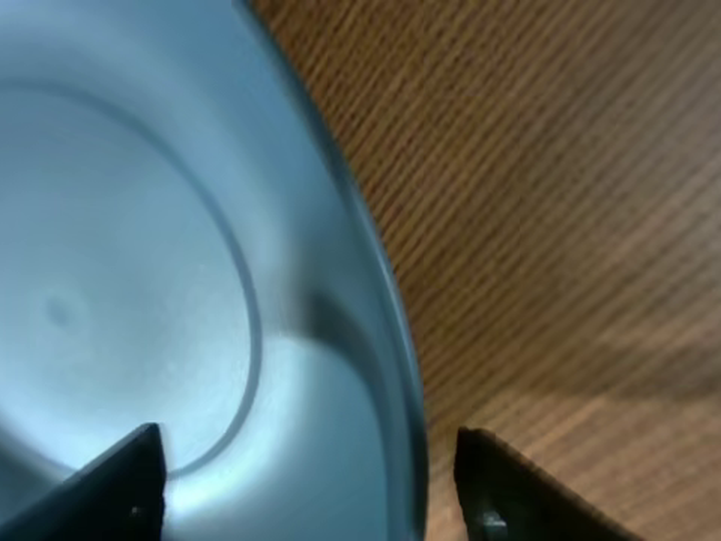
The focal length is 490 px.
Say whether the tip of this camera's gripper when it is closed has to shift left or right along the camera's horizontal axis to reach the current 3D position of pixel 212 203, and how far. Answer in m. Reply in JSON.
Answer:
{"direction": "left", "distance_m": 0.025}

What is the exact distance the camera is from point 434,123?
97 mm

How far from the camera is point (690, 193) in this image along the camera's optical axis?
0.309ft

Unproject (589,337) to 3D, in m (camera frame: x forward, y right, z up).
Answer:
(0.106, 0.048, -0.014)

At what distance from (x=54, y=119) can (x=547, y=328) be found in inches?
4.71

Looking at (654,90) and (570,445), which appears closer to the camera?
(654,90)

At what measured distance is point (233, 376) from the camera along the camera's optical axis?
4.64 inches

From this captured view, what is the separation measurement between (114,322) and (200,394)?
2.9 cm

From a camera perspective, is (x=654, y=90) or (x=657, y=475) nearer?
(x=654, y=90)

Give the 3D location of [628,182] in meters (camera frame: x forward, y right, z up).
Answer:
(0.095, 0.050, 0.017)

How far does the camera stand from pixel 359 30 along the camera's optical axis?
9.4 cm

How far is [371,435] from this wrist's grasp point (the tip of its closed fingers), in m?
0.02

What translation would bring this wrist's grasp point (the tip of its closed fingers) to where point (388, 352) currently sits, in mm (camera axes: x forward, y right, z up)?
(14, 14, 16)

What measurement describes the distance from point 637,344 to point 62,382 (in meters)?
0.14

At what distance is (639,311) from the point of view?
0.336 feet

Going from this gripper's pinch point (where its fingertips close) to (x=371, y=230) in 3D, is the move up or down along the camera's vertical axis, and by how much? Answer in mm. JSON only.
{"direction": "up", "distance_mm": 43}

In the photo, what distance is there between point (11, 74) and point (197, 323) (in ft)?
0.23

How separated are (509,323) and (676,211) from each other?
3.7 centimetres

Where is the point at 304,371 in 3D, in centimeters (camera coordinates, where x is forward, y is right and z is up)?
(11.4, -1.3, -2.4)

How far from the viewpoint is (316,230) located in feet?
0.34

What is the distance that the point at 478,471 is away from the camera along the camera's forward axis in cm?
8.3

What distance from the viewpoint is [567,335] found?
0.11 meters

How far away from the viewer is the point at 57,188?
112 millimetres

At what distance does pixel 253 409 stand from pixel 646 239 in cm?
9.4
